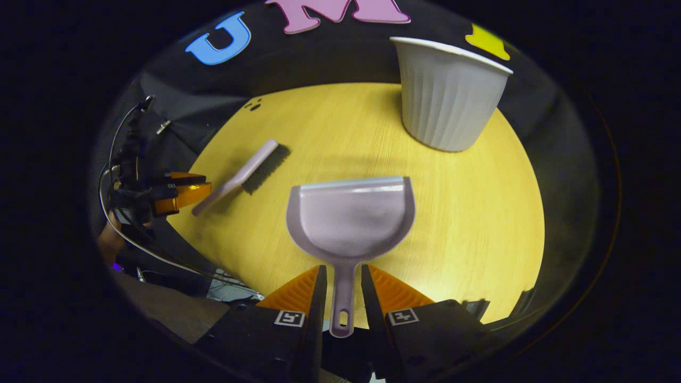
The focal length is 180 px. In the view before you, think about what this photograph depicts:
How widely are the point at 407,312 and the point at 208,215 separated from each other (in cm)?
41.2

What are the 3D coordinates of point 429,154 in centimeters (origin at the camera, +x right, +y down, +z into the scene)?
(14.6, -7.9, 24.6)

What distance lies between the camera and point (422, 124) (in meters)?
0.219

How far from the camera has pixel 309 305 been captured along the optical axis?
85 millimetres

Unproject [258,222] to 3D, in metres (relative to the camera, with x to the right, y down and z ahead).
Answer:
(-0.139, 0.051, 0.259)

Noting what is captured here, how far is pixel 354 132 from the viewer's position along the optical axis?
297mm

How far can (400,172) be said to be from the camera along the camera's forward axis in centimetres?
24.4

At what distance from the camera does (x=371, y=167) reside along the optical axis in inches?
10.17

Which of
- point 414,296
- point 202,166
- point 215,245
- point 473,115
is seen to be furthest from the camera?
point 202,166

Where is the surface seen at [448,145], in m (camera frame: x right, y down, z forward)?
(0.169, -0.091, 0.221)

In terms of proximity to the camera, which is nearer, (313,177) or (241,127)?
(313,177)

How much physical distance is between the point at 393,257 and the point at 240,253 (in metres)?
0.247

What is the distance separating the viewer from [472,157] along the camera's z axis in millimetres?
223

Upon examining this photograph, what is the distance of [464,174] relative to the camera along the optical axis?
0.712 feet

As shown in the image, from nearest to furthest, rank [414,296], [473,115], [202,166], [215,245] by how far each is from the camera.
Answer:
[414,296] < [473,115] < [215,245] < [202,166]

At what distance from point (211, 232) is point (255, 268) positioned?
0.153m

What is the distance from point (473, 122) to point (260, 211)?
1.201 ft

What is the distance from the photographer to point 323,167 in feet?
0.907

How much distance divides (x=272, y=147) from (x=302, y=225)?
0.166 m

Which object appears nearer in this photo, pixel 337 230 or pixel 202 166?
pixel 337 230

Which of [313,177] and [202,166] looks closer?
[313,177]

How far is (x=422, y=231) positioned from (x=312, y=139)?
266 millimetres

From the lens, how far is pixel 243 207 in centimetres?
28.2
